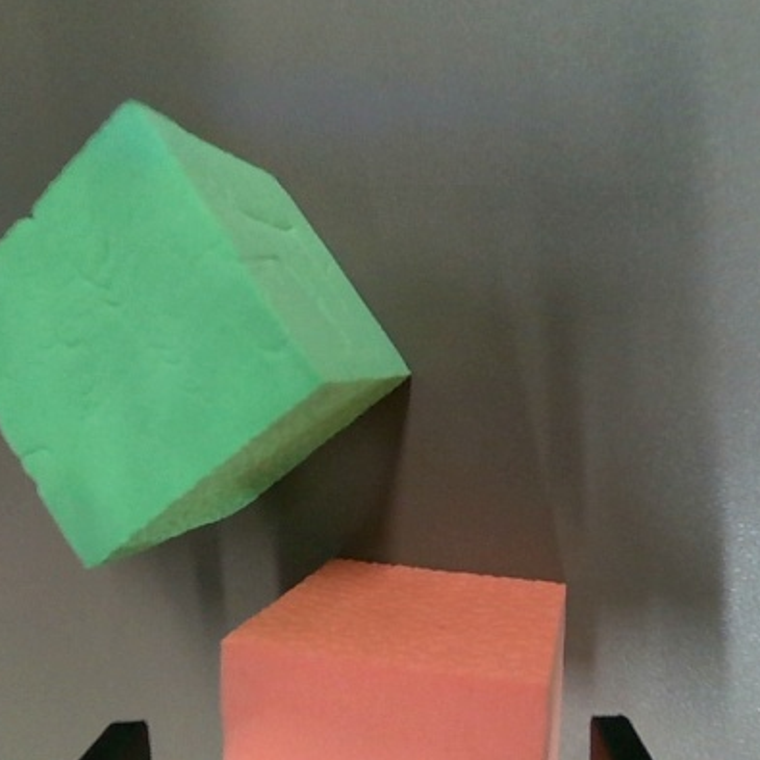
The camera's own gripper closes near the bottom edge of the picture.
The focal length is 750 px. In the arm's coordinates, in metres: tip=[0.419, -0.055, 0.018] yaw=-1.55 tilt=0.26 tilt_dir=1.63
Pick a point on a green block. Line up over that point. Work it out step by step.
Green block: at (170, 331)
Where the gripper would land: (373, 728)
Offset right in the image ≈ -0.023 m
Offset up in the image ≈ 0.086 m
Image right, in the arm's axes = (cos(yaw), sin(yaw)) = (cos(-1.55), sin(-1.55)) = (0.021, -1.000)
Image up, in the arm's axes = (-sin(yaw), cos(yaw)) = (1.000, 0.021)
Move = offset right × image right + offset up × image up = -0.023 × (0.021, -1.000) + 0.086 × (1.000, 0.021) = (0.086, 0.025) m
Goal = tip + move = (0.419, -0.055) + (0.086, 0.025) = (0.505, -0.030) m
Length of the move = √(0.086² + 0.025²) = 0.090 m
Lined up before the move (within 0.02 m)? 0.090 ≥ 0.02, so no
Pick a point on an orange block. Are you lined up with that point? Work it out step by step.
Orange block: at (389, 743)
Where the gripper would land: (373, 728)
Offset right in the image ≈ 0.014 m
Offset up in the image ≈ 0.016 m (as if seen from straight overhead; perspective puts the point's pixel below the landing spot)
Image right, in the arm's axes = (cos(yaw), sin(yaw)) = (cos(-1.55), sin(-1.55)) = (0.021, -1.000)
Image up, in the arm's axes = (-sin(yaw), cos(yaw)) = (1.000, 0.021)
Move = offset right × image right + offset up × image up = 0.014 × (0.021, -1.000) + 0.016 × (1.000, 0.021) = (0.016, -0.014) m
Goal = tip + move = (0.419, -0.055) + (0.016, -0.014) = (0.435, -0.069) m
Length of the move = √(0.016² + (-0.014)²) = 0.021 m
Lined up (within 0.02 m)? 0.021 ≥ 0.02, so no
